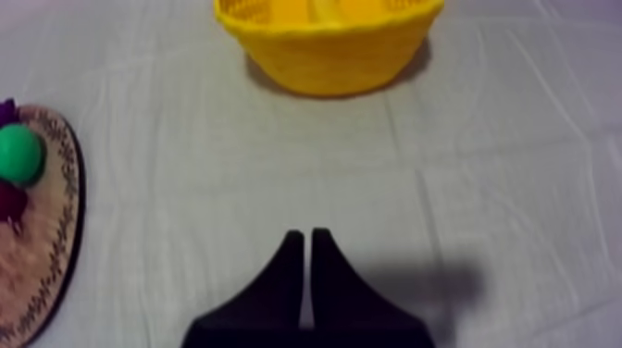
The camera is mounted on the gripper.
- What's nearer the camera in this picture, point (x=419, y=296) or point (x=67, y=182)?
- Point (x=419, y=296).
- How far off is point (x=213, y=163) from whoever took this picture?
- 0.309 m.
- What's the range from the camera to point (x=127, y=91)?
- 0.350 m.
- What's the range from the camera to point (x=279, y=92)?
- 0.335 m.
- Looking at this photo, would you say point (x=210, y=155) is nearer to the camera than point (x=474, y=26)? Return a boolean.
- True
